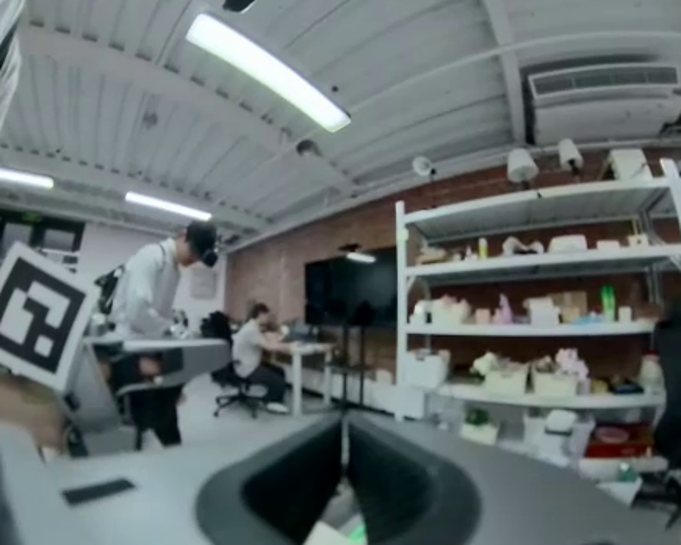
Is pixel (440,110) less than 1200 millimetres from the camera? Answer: no
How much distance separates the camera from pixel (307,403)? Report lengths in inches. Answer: 103.6 inches, roughly.
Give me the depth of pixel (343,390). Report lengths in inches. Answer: Somewhere near 88.7 inches.
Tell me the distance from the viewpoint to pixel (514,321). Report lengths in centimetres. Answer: Somewhere near 134.3 centimetres.
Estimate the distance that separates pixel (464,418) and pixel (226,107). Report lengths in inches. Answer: It comes to 124.4 inches.
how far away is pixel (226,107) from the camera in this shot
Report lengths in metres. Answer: Maybe 1.738 metres.
